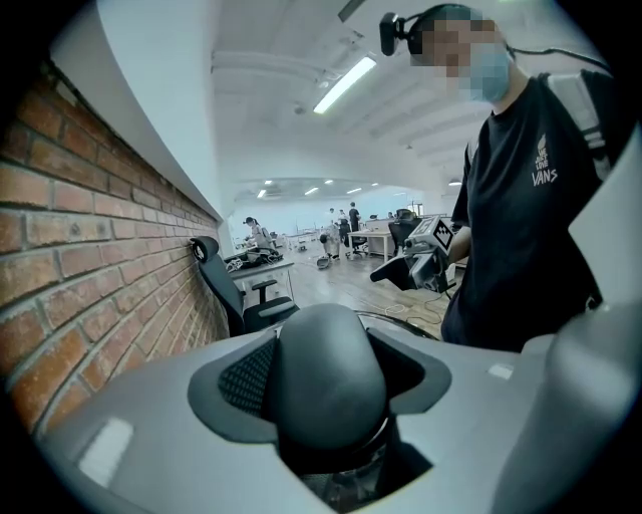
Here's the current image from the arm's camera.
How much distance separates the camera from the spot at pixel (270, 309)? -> The depth is 36 inches.
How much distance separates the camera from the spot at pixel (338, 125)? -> The depth is 105 inches.
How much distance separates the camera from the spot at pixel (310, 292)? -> The depth is 102 inches.
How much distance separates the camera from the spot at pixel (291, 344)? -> The depth is 4 inches.
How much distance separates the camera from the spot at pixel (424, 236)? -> The depth is 11 inches.
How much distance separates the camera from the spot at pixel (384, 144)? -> The depth is 131 inches.
